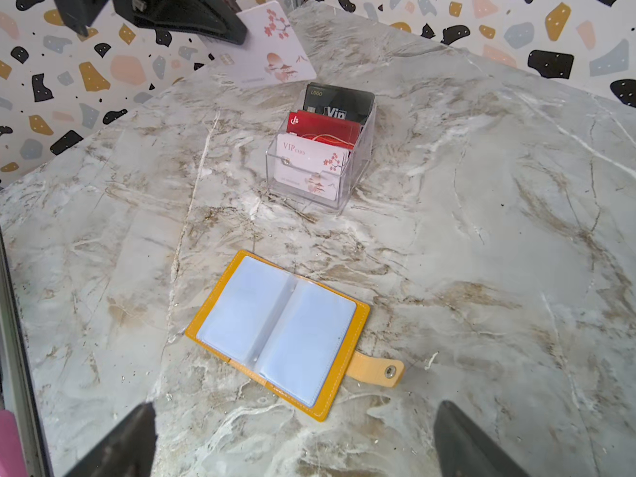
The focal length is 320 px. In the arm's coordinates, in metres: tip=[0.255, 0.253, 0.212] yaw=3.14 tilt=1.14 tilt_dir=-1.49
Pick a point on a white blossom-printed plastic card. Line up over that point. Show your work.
White blossom-printed plastic card: pixel (270, 49)
Where the gripper would land: (338, 471)
Offset right in the image: about -0.014 m
Offset up in the image: about 0.215 m
Image right, in the arm's axes = (cos(yaw), sin(yaw)) = (cos(3.14), sin(3.14)) = (-1.000, 0.002)
Image up, in the arm's axes = (-sin(yaw), cos(yaw)) = (-0.002, -1.000)
Move = offset right * image right + offset up * image up = -0.014 * (-1.000, 0.002) + 0.215 * (-0.002, -1.000) = (0.014, -0.215) m
Goal = tip + move = (0.255, 0.253) + (0.014, -0.215) = (0.269, 0.038) m
Distance to move = sqrt(0.014^2 + (-0.215)^2) = 0.215 m
Lined up to begin with (within 0.02 m)? 0.215 >= 0.02, so no
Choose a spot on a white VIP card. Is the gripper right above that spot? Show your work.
White VIP card: pixel (307, 164)
Where the gripper would land: (338, 471)
Offset right in the image: about -0.008 m
Offset up in the image: about 0.280 m
Image right, in the arm's axes = (cos(yaw), sin(yaw)) = (cos(3.14), sin(3.14)) = (-1.000, 0.002)
Image up, in the arm's axes = (-sin(yaw), cos(yaw)) = (-0.002, -1.000)
Move = offset right * image right + offset up * image up = -0.008 * (-1.000, 0.002) + 0.280 * (-0.002, -1.000) = (0.007, -0.280) m
Goal = tip + move = (0.255, 0.253) + (0.007, -0.280) = (0.262, -0.027) m
Distance to move = sqrt(0.007^2 + (-0.280)^2) = 0.280 m
Lined up (within 0.02 m)? 0.280 >= 0.02, so no
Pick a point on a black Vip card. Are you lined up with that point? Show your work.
Black Vip card: pixel (337, 99)
Where the gripper would land: (338, 471)
Offset right in the image: about 0.034 m
Offset up in the image: about 0.342 m
Image right, in the arm's axes = (cos(yaw), sin(yaw)) = (cos(3.14), sin(3.14)) = (-1.000, 0.002)
Image up, in the arm's axes = (-sin(yaw), cos(yaw)) = (-0.002, -1.000)
Move = offset right * image right + offset up * image up = 0.034 * (-1.000, 0.002) + 0.342 * (-0.002, -1.000) = (-0.035, -0.342) m
Goal = tip + move = (0.255, 0.253) + (-0.035, -0.342) = (0.220, -0.089) m
Distance to move = sqrt((-0.035)^2 + (-0.342)^2) = 0.344 m
Lined up (within 0.02 m)? 0.344 >= 0.02, so no
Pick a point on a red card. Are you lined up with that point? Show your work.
Red card: pixel (323, 126)
Where the gripper would land: (338, 471)
Offset right in the image: about 0.015 m, after correcting for the viewing angle (in raw pixels, the point is left of the landing spot)
Offset up in the image: about 0.311 m
Image right, in the arm's axes = (cos(yaw), sin(yaw)) = (cos(3.14), sin(3.14)) = (-1.000, 0.002)
Image up, in the arm's axes = (-sin(yaw), cos(yaw)) = (-0.002, -1.000)
Move = offset right * image right + offset up * image up = 0.015 * (-1.000, 0.002) + 0.311 * (-0.002, -1.000) = (-0.016, -0.311) m
Goal = tip + move = (0.255, 0.253) + (-0.016, -0.311) = (0.239, -0.058) m
Distance to move = sqrt((-0.016)^2 + (-0.311)^2) = 0.311 m
Lined up (within 0.02 m)? 0.311 >= 0.02, so no
